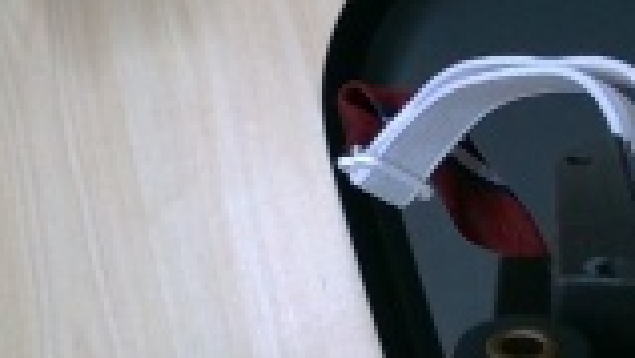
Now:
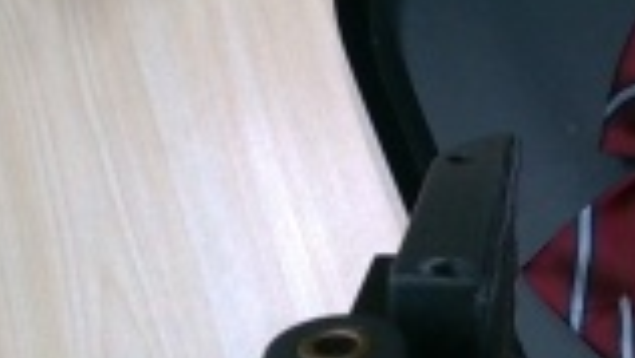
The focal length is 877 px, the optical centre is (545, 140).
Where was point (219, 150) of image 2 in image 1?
[199, 224]
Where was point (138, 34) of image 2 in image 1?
[127, 92]
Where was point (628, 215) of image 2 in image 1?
hidden
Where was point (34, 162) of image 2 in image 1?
[17, 214]
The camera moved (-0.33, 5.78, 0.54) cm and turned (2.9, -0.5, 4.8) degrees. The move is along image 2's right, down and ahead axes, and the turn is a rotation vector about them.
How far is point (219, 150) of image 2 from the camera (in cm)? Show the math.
Same point in image 1: (199, 224)
Lens distortion: small
With the camera's turn undone = (199, 224) rotated by (-2.9, 0.5, -4.8) degrees = (216, 297)
Shift in y = 297 - 150 = 147 px
Pixels from centre = 297 - 140 = 157 px
Depth = (focal length * move down - pixels from centre * move ahead) / shift = (877 * 5.78 - 157 * 0.54) / 147 = (5069.06 - 84.78) / 147 = 4984.28 / 147 = 33.9 cm
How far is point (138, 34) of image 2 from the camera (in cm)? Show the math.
Same point in image 1: (127, 92)
Lens distortion: small
With the camera's turn undone = (127, 92) rotated by (-2.9, 0.5, -4.8) degrees = (136, 171)
Shift in y = 171 - 34 = 137 px
Pixels from centre = 171 - 140 = 31 px
Depth = (focal length * move down - pixels from centre * move ahead) / shift = (877 * 5.78 - 31 * 0.54) / 137 = (5069.06 - 16.74) / 137 = 5052.32 / 137 = 36.9 cm
